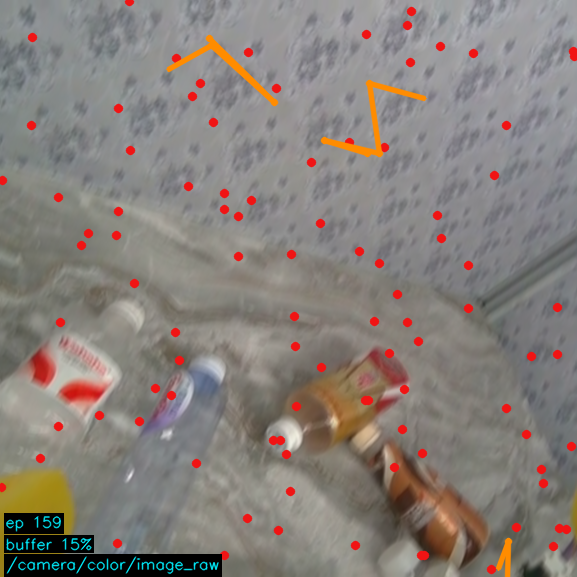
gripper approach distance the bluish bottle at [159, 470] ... 21.5 cm
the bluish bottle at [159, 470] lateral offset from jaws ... left 11.8 cm
